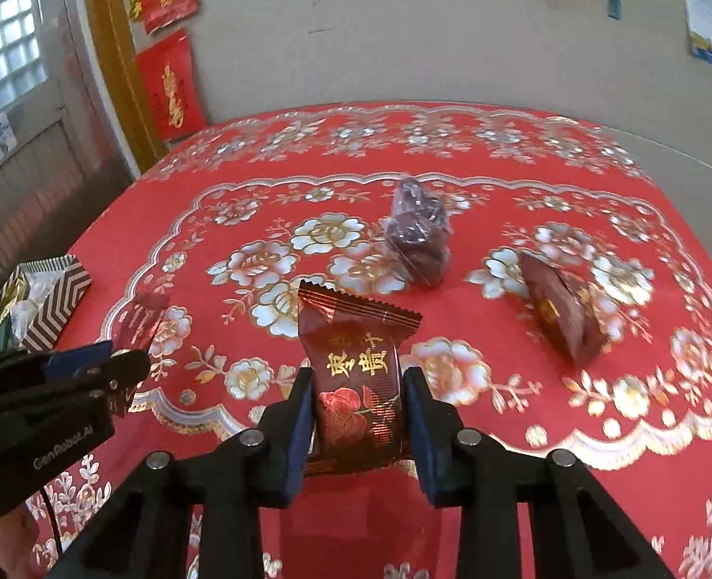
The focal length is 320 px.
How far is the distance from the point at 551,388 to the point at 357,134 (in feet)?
1.289

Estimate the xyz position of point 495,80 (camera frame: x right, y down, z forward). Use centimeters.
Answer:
(25.3, -38.0, 45.3)

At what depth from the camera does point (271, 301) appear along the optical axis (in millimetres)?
218

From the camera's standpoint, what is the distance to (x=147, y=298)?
0.592 feet

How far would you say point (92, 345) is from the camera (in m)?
0.143

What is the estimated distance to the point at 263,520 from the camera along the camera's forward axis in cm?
12.2

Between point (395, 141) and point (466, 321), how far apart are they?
28.1cm

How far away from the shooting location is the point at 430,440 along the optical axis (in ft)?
0.236

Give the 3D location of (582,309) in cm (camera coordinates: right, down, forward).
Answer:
(12.8, 1.1, 14.8)

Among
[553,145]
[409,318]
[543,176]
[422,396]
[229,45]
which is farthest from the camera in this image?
[229,45]

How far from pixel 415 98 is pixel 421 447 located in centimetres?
60.0

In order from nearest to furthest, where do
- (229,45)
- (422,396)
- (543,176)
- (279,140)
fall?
(422,396)
(543,176)
(279,140)
(229,45)

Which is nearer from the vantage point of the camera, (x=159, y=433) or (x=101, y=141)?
(x=159, y=433)

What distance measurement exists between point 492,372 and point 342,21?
1.955ft

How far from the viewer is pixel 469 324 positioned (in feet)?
0.612

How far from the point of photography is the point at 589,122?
0.433 m

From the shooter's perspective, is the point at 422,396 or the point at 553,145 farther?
the point at 553,145

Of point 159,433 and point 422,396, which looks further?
point 159,433

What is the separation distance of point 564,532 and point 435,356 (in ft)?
0.452

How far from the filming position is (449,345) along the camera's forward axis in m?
0.179

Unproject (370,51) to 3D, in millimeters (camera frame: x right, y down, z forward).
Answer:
(26, -429, 463)

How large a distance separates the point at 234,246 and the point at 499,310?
0.218 m

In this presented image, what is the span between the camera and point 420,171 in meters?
0.319
